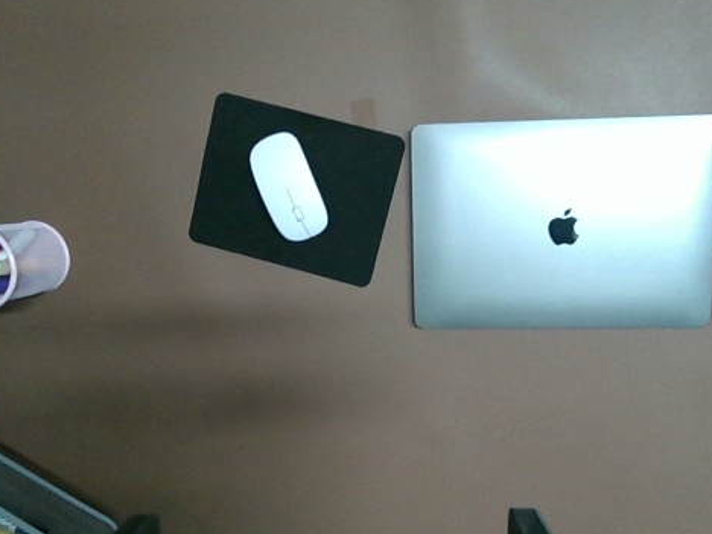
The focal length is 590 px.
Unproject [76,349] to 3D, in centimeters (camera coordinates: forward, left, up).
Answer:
(69.3, 32.7, -9.7)

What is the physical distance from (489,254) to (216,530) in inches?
17.97

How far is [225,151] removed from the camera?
641 mm

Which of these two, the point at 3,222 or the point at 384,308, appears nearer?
the point at 384,308

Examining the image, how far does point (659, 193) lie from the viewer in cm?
58.0

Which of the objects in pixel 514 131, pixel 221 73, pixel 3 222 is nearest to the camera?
pixel 514 131

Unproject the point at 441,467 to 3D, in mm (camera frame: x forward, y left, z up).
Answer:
(647, -97, -226)

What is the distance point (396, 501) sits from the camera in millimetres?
659

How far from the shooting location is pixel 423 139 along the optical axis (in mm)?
607

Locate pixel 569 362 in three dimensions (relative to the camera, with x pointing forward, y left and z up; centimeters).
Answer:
(61.4, -22.7, -10.2)

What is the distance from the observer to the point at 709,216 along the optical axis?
575mm

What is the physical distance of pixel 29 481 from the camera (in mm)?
693

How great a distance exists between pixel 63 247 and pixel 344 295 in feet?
1.068

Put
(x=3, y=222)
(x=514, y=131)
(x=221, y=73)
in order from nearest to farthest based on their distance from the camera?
1. (x=514, y=131)
2. (x=221, y=73)
3. (x=3, y=222)

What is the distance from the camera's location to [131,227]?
66.6cm

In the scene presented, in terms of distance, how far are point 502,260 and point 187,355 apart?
36.6 cm

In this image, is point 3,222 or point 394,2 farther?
point 3,222

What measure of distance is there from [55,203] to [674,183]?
661mm

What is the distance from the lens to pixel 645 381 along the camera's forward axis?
605 millimetres

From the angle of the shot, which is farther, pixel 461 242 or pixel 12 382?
pixel 12 382

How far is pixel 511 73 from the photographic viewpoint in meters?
0.592

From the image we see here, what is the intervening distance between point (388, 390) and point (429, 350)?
0.211ft

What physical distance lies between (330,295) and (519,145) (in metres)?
0.250
